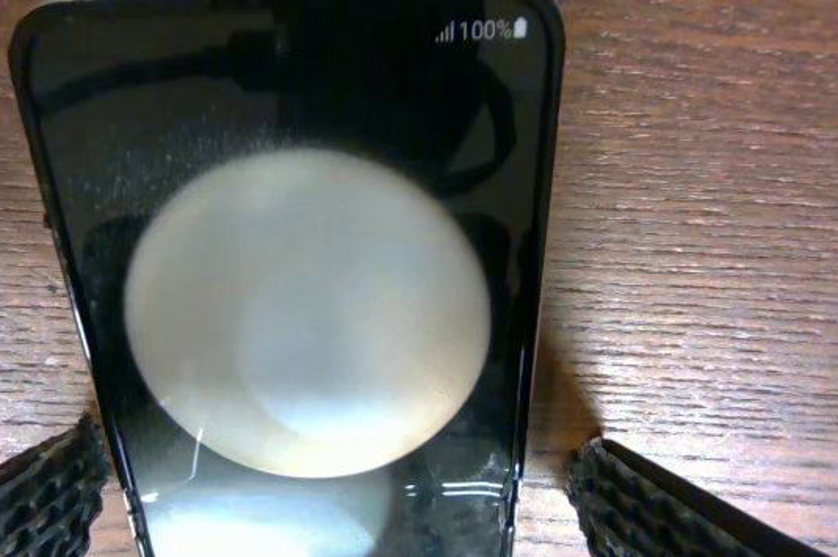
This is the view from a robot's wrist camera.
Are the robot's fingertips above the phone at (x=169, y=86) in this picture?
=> No.
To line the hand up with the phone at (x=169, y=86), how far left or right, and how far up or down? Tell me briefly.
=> It needs 2.4 centimeters to the left and 6.6 centimeters up.
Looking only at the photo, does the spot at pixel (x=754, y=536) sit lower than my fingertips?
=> Yes.
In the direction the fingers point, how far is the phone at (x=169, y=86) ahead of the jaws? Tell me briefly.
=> Looks like 0.5 centimeters.
